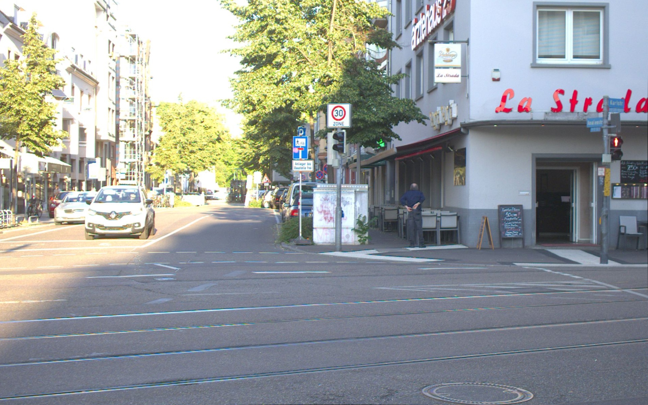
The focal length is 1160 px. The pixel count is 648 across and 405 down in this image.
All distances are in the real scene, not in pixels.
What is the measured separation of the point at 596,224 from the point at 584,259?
16.8 feet

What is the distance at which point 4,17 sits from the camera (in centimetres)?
6088

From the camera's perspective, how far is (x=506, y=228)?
30093mm

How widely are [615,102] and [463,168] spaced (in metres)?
5.68

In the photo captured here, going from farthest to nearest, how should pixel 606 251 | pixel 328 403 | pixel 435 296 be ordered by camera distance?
pixel 606 251 → pixel 435 296 → pixel 328 403

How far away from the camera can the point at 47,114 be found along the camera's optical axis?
157 ft

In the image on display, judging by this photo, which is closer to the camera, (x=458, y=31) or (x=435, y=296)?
(x=435, y=296)

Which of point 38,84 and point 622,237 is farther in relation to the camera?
point 38,84

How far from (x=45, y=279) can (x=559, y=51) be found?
16.7 meters

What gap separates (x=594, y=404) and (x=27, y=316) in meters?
7.27

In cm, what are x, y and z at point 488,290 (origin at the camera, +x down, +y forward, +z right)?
(136, 1731, 249)

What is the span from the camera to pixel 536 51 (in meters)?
30.1

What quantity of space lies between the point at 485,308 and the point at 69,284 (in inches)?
264

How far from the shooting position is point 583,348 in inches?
428

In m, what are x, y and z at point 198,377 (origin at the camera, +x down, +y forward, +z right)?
(1.39, 9.05, -0.96)

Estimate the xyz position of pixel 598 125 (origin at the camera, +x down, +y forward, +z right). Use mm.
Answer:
(-1761, 28261, 6753)

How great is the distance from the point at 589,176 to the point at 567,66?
12.1 ft

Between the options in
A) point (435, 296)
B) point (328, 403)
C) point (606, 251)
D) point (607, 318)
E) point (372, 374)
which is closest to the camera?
point (328, 403)

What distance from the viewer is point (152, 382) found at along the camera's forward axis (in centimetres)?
878

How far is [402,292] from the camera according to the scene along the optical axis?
1661cm

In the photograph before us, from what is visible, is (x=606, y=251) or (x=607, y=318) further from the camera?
(x=606, y=251)

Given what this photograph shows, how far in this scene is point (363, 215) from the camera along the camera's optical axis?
3147 cm

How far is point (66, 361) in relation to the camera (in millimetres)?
9825
